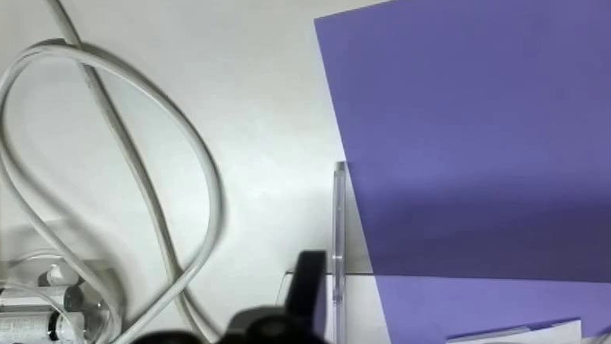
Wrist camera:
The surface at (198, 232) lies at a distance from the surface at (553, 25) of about 34.3 cm.
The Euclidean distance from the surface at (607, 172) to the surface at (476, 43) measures 16.0 cm.
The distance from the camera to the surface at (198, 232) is 51.8 cm.
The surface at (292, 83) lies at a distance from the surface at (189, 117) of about 9.1 cm.
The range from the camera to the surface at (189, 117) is 49.4 cm.
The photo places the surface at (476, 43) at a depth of 45.6 cm.
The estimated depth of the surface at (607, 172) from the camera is 47.0 cm.
